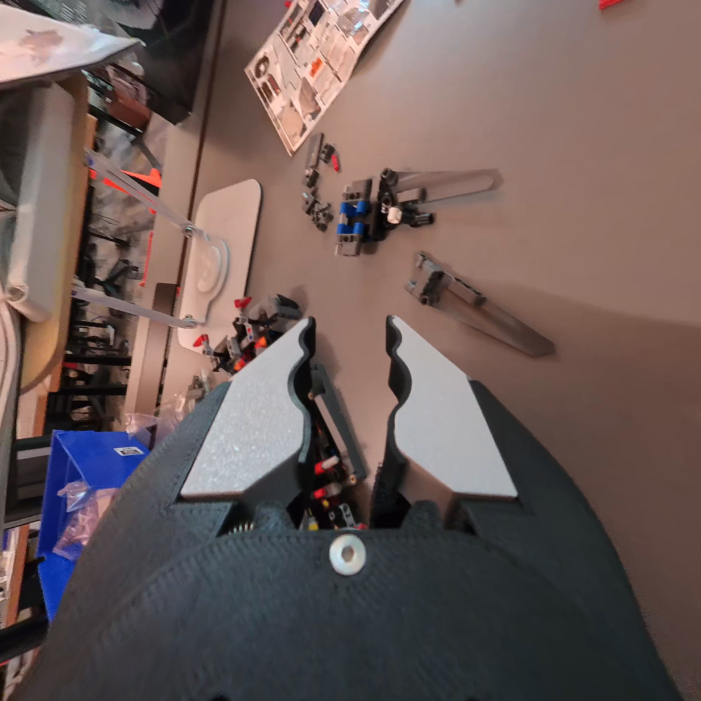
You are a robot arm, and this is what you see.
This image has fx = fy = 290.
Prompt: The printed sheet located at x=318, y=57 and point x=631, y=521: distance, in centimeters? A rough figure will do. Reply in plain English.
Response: Straight-line distance, the printed sheet located at x=318, y=57 to point x=631, y=521: 43 centimeters.

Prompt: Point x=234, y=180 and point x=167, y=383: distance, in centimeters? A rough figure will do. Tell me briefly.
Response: Straight-line distance, point x=234, y=180 to point x=167, y=383: 32 centimeters.

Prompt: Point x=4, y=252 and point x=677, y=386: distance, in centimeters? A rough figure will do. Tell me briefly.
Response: Straight-line distance, point x=4, y=252 to point x=677, y=386: 42 centimeters.

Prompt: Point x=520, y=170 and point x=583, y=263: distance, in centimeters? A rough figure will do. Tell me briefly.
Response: Straight-line distance, point x=520, y=170 to point x=583, y=263: 7 centimeters.

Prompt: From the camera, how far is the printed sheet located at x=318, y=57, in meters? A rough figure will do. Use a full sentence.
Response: Looking through the camera, the printed sheet located at x=318, y=57 is about 0.29 meters away.

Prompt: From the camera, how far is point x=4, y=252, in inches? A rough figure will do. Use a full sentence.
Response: The distance between the lens and point x=4, y=252 is 9 inches.

